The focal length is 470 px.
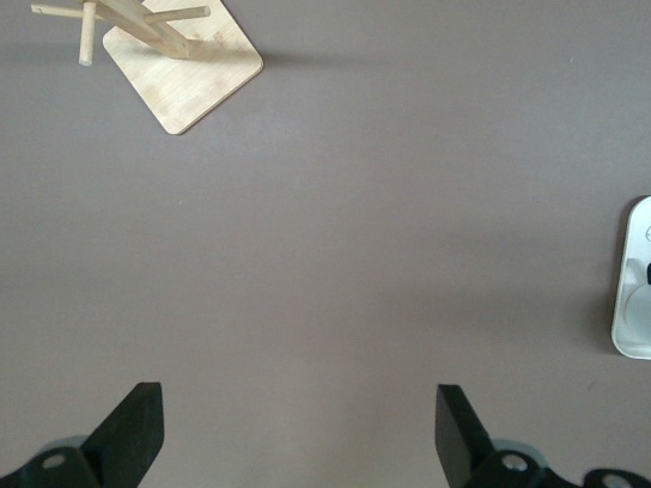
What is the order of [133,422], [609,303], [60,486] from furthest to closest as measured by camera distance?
[609,303], [133,422], [60,486]

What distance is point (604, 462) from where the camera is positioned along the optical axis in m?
0.660

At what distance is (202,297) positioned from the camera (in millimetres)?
663

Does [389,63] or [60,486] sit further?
[389,63]

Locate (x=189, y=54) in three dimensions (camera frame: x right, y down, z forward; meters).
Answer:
(-0.178, -0.249, 0.602)

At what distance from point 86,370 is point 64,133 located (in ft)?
1.137

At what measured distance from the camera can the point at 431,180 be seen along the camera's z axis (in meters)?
0.615

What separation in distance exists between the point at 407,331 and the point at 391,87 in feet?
1.088

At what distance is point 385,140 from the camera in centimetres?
61.2

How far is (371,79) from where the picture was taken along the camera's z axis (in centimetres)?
60.1

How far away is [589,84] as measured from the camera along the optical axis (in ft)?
1.913

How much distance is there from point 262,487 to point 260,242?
1.228 feet

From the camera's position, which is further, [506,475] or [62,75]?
[62,75]

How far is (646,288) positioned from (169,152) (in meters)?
0.660

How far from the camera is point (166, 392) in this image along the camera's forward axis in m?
0.689

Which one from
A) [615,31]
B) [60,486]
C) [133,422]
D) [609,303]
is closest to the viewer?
[60,486]

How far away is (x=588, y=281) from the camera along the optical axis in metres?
0.622

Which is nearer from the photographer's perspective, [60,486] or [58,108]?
[60,486]

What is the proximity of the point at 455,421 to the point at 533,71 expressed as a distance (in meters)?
0.581

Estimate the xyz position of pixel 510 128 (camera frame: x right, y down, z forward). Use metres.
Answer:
(0.241, -0.151, 0.598)

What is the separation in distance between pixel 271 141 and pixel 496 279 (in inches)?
14.07

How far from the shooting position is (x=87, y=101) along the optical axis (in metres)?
0.631

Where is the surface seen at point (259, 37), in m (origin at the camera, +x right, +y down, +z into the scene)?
(-0.087, -0.271, 0.602)
